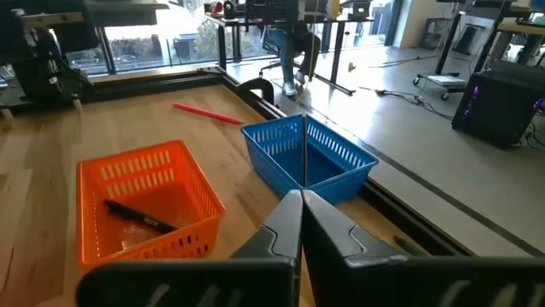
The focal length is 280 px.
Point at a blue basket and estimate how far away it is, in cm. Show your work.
Position in the image: (339, 162)
Endpoints: (247, 126), (354, 194)
Span in the image = sqrt((354 - 247)^2 + (194 - 126)^2) = 127 px
Real span ≈ 16.8 cm
Distance = focal length * real span / span in the image = 280 * 16.8 / 127 = 37.0 cm
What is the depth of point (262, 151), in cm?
33.8
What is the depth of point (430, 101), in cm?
297.0
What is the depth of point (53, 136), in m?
0.450
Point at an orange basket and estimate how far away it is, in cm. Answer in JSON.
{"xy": [150, 177], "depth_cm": 34.0}
